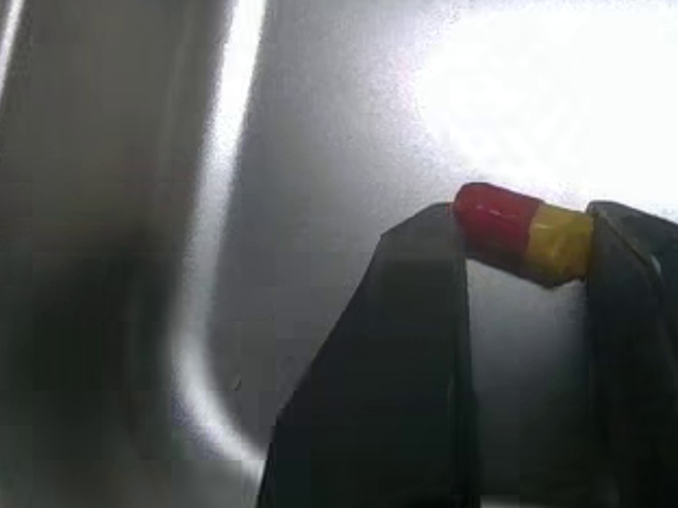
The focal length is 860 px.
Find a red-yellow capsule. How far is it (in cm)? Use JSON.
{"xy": [509, 224], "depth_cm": 9.5}
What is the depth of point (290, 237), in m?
0.103
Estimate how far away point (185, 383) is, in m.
0.096
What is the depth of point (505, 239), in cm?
9.6
